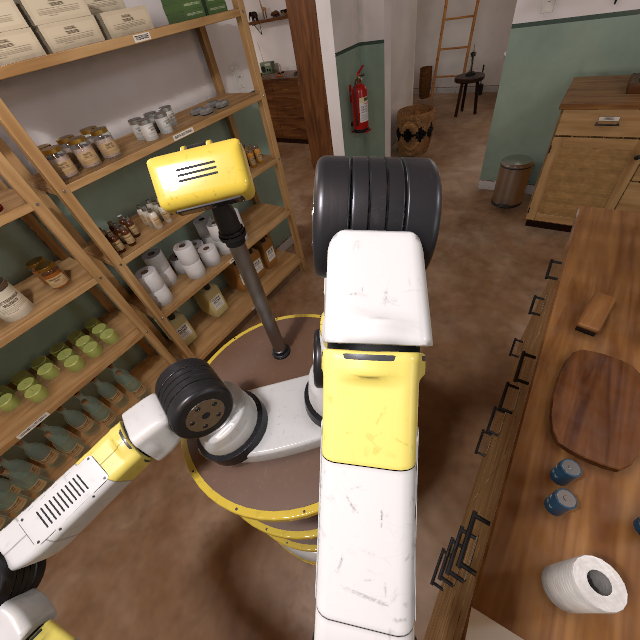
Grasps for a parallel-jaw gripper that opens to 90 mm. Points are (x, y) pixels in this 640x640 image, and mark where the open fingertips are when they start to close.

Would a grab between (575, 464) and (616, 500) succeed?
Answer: No

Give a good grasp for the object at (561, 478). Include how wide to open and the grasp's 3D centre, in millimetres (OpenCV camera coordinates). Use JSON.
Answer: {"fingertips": [[551, 460], [578, 485]], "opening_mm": 54, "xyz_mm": [468, 292, 600]}

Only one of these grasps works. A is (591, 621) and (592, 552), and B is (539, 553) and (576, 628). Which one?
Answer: A

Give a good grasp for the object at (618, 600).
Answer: [[569, 549], [609, 623]]

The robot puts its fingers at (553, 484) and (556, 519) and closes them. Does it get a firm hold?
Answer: Yes

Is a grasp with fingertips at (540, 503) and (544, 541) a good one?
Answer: No

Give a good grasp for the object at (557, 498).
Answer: [[545, 488], [573, 518]]

